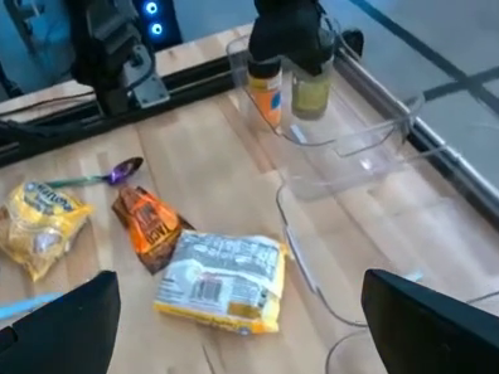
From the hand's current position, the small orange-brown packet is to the left.
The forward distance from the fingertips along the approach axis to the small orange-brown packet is 15.6in.
